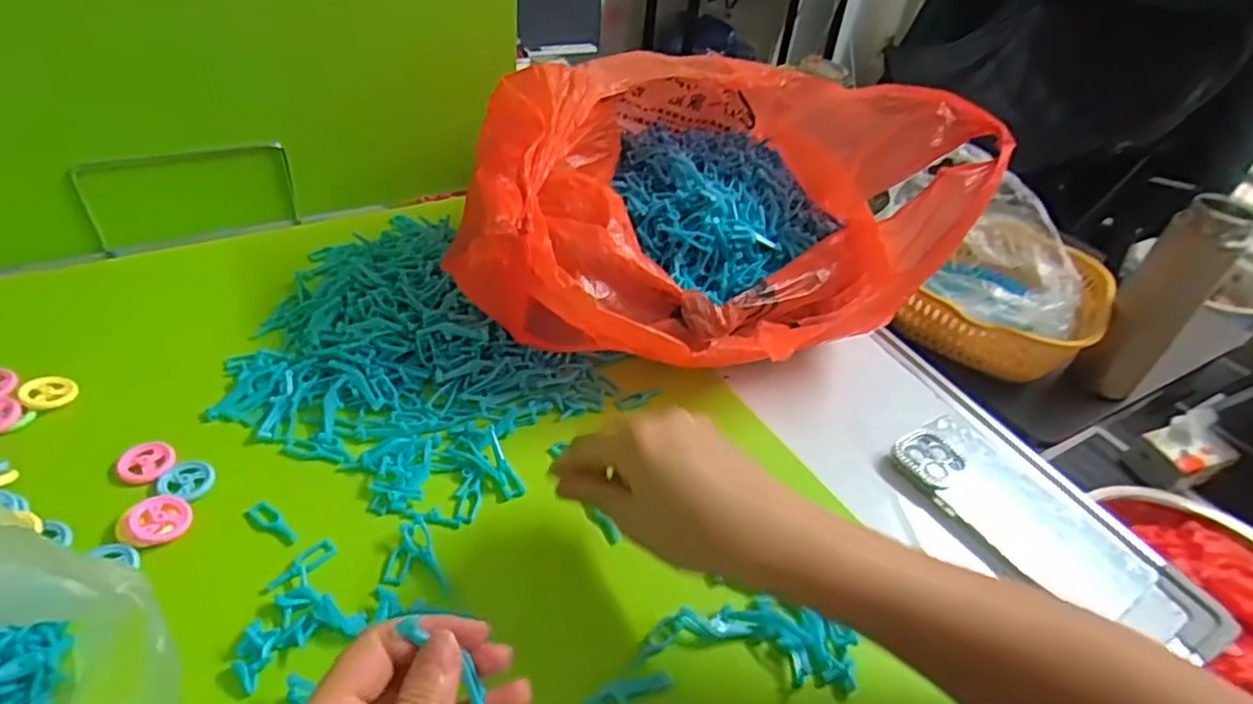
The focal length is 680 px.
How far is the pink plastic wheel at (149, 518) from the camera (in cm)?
37.8
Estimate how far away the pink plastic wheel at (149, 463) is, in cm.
40.7
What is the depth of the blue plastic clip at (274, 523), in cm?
39.2
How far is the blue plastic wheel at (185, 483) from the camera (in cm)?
40.3
